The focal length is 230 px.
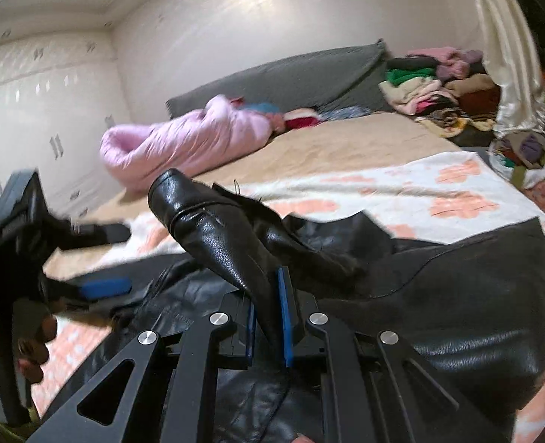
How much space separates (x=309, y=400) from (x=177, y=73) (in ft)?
8.800

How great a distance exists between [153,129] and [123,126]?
183mm

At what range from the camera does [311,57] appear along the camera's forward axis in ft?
5.073

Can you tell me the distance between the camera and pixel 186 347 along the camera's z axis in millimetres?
66

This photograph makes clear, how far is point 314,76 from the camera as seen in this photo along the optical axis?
1.577 metres

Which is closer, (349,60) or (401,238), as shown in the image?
(401,238)

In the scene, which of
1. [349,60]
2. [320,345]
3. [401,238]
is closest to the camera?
[320,345]

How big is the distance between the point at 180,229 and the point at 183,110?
7.550 feet

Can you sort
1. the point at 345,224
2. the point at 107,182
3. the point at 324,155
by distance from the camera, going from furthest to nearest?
the point at 107,182 > the point at 324,155 > the point at 345,224

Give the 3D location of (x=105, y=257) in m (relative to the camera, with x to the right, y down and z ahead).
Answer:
(-0.437, 0.098, 0.486)

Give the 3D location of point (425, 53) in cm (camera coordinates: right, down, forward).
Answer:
(105.8, -113.7, 99.2)

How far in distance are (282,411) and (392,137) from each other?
36.77 inches

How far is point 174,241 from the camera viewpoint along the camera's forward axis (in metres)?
0.460

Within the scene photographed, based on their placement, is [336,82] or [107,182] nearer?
[336,82]

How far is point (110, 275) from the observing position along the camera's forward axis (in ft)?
1.257

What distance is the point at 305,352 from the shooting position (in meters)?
0.070

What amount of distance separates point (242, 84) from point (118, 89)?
1.723 metres

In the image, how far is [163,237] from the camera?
49.6 cm

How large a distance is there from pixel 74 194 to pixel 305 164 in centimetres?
225.4

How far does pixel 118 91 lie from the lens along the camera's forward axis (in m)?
2.045

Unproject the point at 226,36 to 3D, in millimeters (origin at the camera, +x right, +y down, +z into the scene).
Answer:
(-436, -1766, 1655)

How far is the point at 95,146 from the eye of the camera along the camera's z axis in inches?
72.97

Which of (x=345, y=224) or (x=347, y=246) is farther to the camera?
(x=345, y=224)
